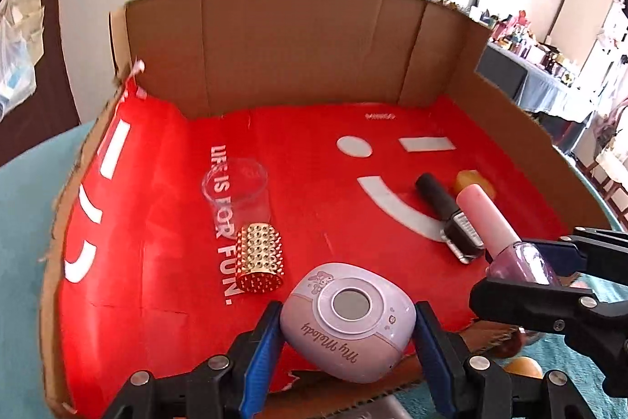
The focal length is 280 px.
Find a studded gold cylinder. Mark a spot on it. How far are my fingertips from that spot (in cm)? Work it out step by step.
Where the fingertips would meet: at (346, 309), depth ≈ 13.1 cm
Studded gold cylinder: at (259, 263), depth ≈ 13.3 cm
Forward = object depth - fingertip depth = 13.3 - 13.1 = 0.2 cm
Right of the fingertips ≈ -4.3 cm
Down from the fingertips ≈ -2.2 cm
Total distance = sqrt(forward^2 + right^2 + down^2) = sqrt(0.2^2 + (-4.3)^2 + (-2.2)^2) = 4.8 cm
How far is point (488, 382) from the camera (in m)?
0.06
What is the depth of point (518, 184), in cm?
24.3
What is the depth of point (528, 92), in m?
0.94
